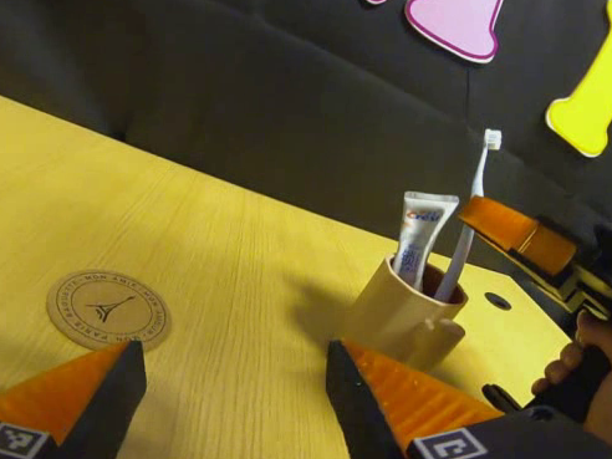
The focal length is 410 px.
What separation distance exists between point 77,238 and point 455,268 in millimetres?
303

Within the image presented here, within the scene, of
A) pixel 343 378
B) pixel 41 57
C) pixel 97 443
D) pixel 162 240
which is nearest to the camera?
pixel 97 443

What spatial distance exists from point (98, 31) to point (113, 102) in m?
0.119

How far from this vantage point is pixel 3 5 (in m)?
0.350

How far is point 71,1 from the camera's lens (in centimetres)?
37.1

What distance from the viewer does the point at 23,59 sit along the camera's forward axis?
41.6 centimetres

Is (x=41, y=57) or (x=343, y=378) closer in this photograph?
(x=343, y=378)

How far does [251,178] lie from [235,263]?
23.1cm

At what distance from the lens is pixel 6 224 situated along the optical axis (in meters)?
0.256

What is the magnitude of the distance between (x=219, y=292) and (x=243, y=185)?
292 millimetres

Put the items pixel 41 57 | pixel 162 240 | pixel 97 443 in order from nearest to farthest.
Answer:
1. pixel 97 443
2. pixel 162 240
3. pixel 41 57

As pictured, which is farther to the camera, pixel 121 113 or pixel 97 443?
pixel 121 113

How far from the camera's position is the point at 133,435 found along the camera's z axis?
0.168 meters

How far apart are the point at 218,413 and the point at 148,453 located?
2.07 inches

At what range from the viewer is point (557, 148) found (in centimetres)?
57.1

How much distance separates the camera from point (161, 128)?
517 mm

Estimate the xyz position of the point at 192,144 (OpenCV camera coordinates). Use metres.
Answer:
(-0.161, -0.135, 0.536)

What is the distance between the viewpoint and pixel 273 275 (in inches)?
15.26

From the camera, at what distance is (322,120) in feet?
1.705

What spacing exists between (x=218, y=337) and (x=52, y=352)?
117 millimetres

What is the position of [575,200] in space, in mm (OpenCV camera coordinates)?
(521, -37, 637)

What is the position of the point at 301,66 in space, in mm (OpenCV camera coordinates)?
(-1, -234, 469)

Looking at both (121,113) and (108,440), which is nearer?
(108,440)
